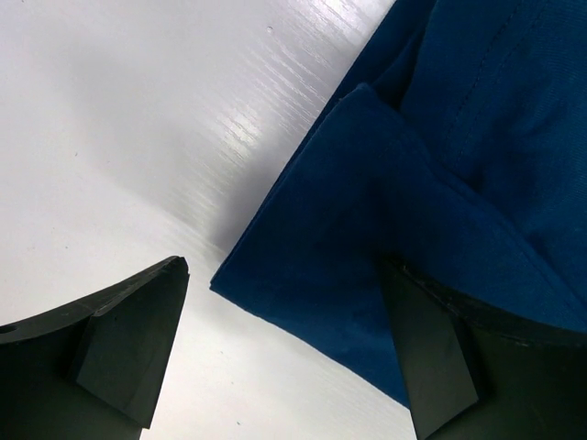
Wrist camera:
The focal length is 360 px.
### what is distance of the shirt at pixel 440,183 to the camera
I'd estimate 12.8 cm.

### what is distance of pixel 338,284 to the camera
I'd estimate 15.6 cm.

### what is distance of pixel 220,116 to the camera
I'd estimate 14.4 cm.

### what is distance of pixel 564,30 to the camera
I'd estimate 10.5 cm.

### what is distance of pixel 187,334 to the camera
I'd estimate 20.2 cm.

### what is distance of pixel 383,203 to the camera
I'd estimate 13.6 cm.

